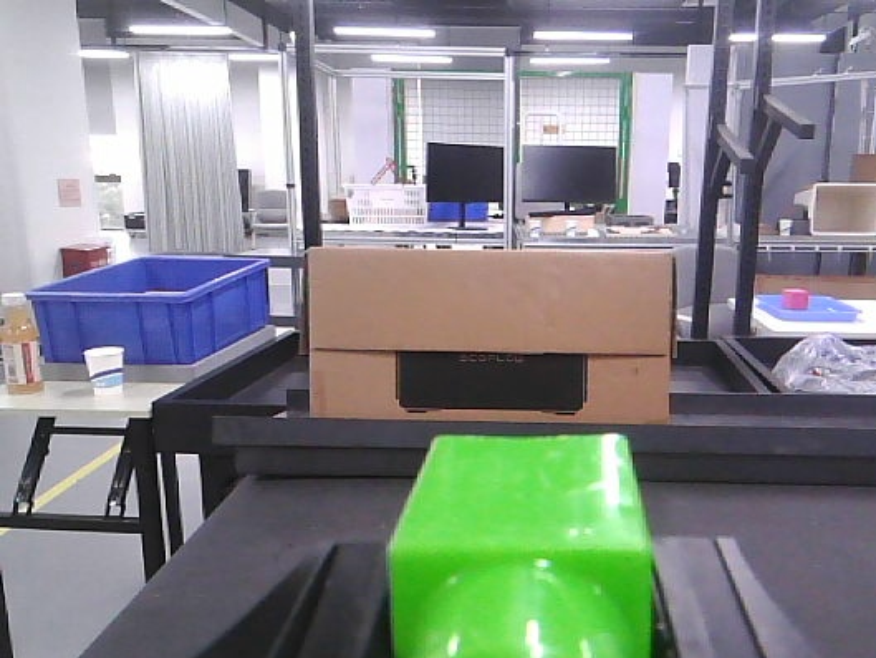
What size is the cardboard box @ [489, 330] along its longest edge?
(A) 44 cm
(B) 24 cm

(A)

Not the length, the width: how wide is the cardboard box @ [489, 330]?
(A) 21 cm
(B) 3 cm
(C) 11 cm
(D) 6 cm

(A)

how far the blue bin @ [149, 307] from the cardboard box @ [489, 330]
(A) 334 cm
(B) 82 cm
(C) 675 cm
(D) 165 cm

(B)

Now determine: the tabletop @ [139, 396] or the cardboard box @ [489, 330], which is farther from the camera?
(A) the cardboard box
(B) the tabletop

(B)

